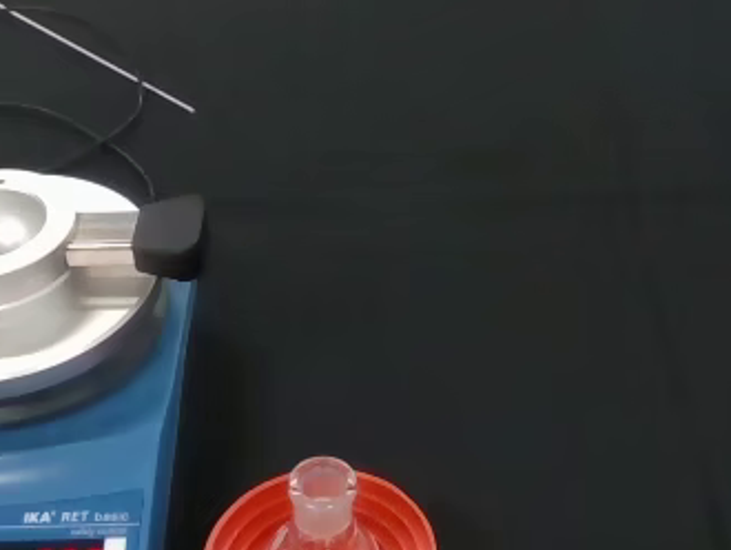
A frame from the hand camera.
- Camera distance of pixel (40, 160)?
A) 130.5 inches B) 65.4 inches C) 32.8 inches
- C) 32.8 inches
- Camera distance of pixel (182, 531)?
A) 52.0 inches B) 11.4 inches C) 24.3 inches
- C) 24.3 inches
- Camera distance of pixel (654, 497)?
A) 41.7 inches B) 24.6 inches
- B) 24.6 inches
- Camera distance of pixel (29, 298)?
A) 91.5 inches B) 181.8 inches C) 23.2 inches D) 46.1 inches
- C) 23.2 inches
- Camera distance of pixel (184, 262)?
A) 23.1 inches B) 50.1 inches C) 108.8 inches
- A) 23.1 inches
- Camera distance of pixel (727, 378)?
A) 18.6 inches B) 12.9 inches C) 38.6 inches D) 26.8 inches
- D) 26.8 inches
